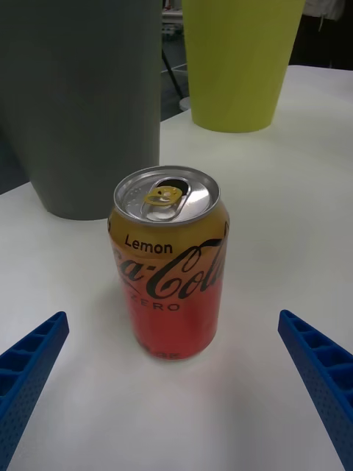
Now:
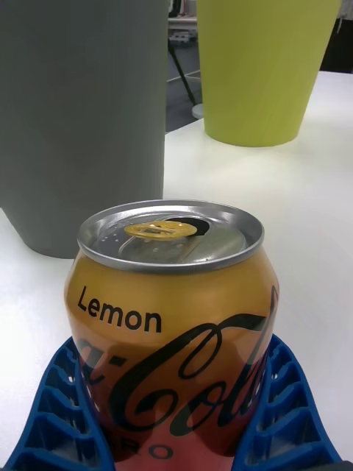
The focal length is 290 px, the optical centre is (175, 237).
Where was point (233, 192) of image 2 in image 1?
[216, 169]
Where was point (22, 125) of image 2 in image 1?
[58, 111]
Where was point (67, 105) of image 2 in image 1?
[91, 96]
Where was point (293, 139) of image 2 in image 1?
[266, 126]
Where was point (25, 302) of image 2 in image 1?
[56, 250]
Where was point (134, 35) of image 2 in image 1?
[139, 45]
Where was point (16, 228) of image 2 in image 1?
[42, 196]
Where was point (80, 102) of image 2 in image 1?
[101, 94]
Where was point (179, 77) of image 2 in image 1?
[166, 71]
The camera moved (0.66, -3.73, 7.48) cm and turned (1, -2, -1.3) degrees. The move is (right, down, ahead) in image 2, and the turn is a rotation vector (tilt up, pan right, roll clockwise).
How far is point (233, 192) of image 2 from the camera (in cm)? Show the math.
In image 1: (216, 169)
Lens distortion: small
Without the rotation = (216, 169) rotated by (-1, 2, 1.3) degrees = (228, 175)
Shift in y = 175 − 192 = -17 px
Pixels from centre = 175 − 237 = -62 px
Depth = (focal length × move down − pixels from centre × move ahead) / shift = (290 × (-3.73) − (-62) × 7.48) / (-17) = (-1081.7 − (-463.76)) / (-17) = -617.94 / (-17) = 36.3 cm
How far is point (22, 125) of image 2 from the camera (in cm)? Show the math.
In image 1: (58, 111)
Lens distortion: small
Without the rotation = (58, 111) rotated by (-1, 2, 1.3) degrees = (73, 116)
Shift in x = 73 − 22 = 51 px
Pixels from centre = 73 − 175 = -102 px
Depth = (focal length × move right − pixels from centre × move ahead) / shift = (290 × 0.66 − (-102) × 7.48) / 51 = (191.4 − (-762.96)) / 51 = 954.36 / 51 = 18.7 cm
